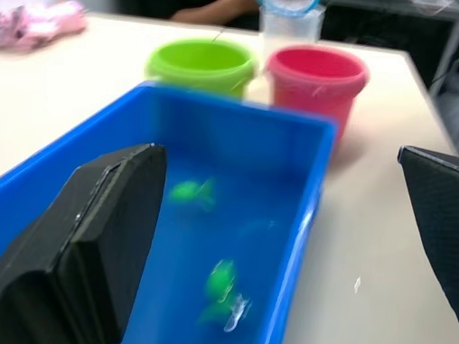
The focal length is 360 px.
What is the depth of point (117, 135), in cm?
31.7
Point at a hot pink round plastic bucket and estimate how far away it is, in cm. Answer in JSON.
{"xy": [319, 80], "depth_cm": 35.9}
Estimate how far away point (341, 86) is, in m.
0.360
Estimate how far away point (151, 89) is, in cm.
34.9
